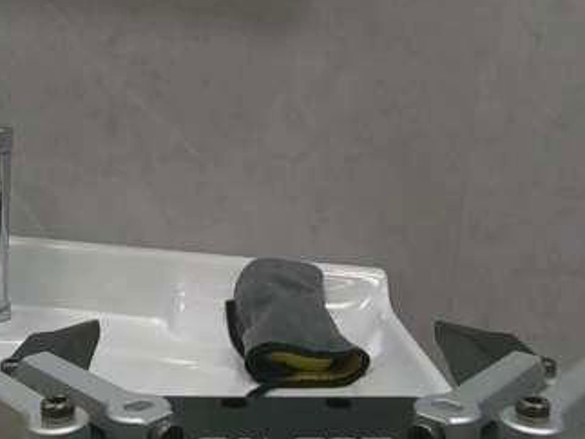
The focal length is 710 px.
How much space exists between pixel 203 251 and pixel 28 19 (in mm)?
299

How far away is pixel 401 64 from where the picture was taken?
73.2cm

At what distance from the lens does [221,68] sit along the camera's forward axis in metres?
0.713

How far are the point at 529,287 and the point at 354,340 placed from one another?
0.745 feet

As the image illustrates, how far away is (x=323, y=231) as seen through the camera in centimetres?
75.5

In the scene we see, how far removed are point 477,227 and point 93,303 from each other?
16.17 inches

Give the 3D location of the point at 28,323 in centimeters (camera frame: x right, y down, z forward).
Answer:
(-25.4, 10.0, 66.4)

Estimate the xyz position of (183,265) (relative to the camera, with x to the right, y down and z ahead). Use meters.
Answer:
(-0.114, 0.047, 0.728)

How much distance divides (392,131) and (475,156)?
9.3 cm

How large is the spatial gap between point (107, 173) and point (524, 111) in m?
0.440

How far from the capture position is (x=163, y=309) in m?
0.719

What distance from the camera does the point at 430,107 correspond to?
743 mm

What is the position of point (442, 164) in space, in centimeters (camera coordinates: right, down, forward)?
(15.6, -5.9, 75.5)

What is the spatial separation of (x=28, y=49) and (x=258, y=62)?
0.235 metres

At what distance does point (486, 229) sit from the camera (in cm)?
77.2

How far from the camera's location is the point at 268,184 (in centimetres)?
74.0

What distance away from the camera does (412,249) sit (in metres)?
0.769

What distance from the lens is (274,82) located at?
0.721 meters
